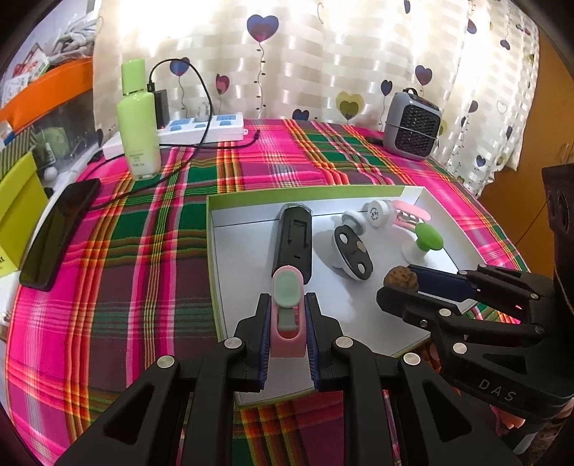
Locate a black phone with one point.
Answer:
[59, 233]

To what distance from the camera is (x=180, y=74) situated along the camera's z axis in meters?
0.33

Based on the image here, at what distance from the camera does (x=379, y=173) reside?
11.97 inches

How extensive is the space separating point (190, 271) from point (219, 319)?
0.213 ft

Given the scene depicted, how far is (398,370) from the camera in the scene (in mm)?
64

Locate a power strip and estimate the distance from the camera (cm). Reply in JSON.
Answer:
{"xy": [201, 128], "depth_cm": 28.9}

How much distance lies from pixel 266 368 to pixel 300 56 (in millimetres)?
512

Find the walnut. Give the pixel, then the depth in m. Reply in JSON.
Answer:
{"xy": [399, 276], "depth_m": 0.132}

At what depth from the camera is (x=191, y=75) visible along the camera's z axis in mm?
340

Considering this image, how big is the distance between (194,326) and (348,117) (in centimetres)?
55.8

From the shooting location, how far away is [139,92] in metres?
0.16

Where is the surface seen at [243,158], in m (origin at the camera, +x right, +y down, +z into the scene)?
(-0.059, -0.115, 0.278)

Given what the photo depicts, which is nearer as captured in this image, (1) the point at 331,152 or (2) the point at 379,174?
(2) the point at 379,174

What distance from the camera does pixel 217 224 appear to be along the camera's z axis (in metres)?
0.18

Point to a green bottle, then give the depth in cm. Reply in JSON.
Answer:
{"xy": [138, 122], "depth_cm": 17.6}

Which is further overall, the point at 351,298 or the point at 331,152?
the point at 331,152

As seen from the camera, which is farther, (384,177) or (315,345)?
(384,177)

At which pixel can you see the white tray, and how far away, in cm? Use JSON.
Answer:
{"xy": [230, 251], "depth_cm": 17.2}

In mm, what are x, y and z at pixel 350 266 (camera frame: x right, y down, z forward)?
(45, 16, 152)

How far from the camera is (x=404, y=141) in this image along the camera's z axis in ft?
1.13

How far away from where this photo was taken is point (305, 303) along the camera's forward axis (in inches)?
4.36

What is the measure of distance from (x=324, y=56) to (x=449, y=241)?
44.9 centimetres
